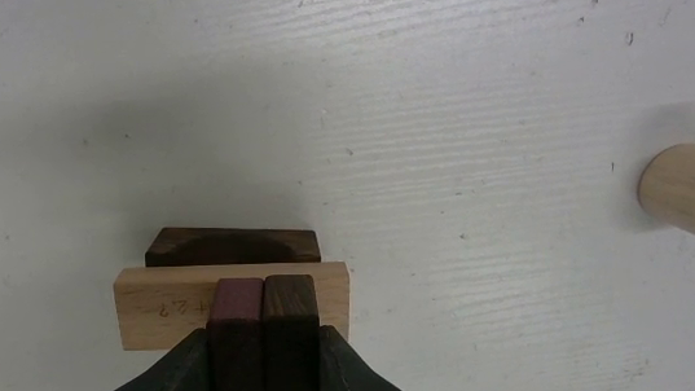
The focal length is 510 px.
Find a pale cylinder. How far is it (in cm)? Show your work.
Pixel: (669, 189)
Opposite edges: (665, 149), (665, 222)
Apparent span = 222 - 149 = 73 px
Real span ≈ 2.7 cm
Depth = focal length · real span / apparent span = 510 · 2.7 / 73 = 18.9 cm
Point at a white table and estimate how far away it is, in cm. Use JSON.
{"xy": [385, 87], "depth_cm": 18.0}
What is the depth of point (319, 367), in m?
0.138
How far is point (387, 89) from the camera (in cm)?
18.0
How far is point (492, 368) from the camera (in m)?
0.225
